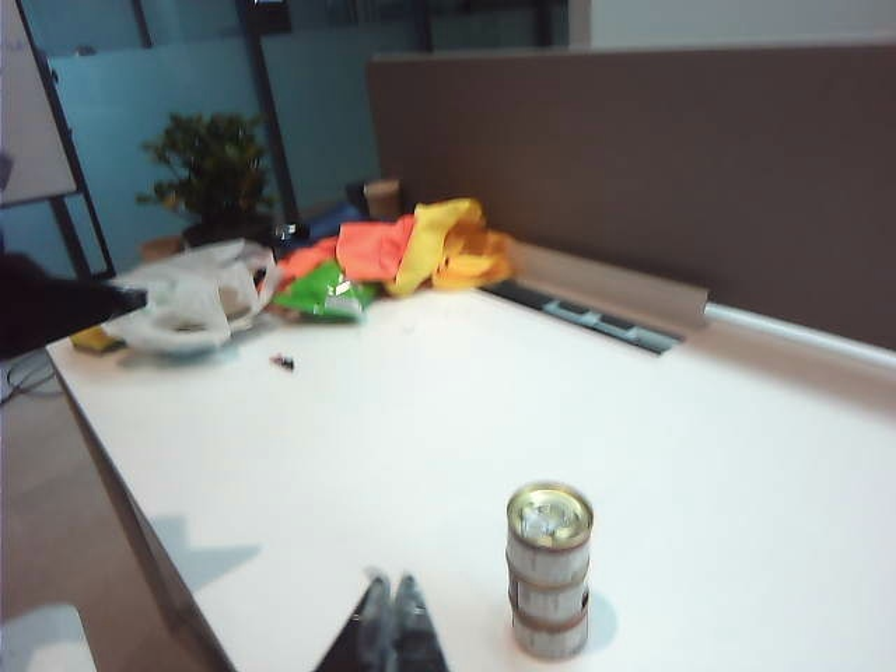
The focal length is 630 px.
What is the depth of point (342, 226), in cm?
104.9
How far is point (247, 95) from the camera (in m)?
2.883
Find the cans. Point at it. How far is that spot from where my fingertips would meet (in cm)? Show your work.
Where the fingertips would meet: at (396, 581), depth ≈ 9.6 cm
Cans: at (549, 570), depth ≈ 38.8 cm
Forward = object depth - fingertip depth = 38.8 - 9.6 = 29.2 cm
Right of the fingertips ≈ 6.6 cm
Down from the fingertips ≈ 10.7 cm
Straight-line distance = √(forward² + right² + down²) = √(29.2² + 6.6² + 10.7²) = 31.8 cm
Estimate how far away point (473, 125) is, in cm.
103.2
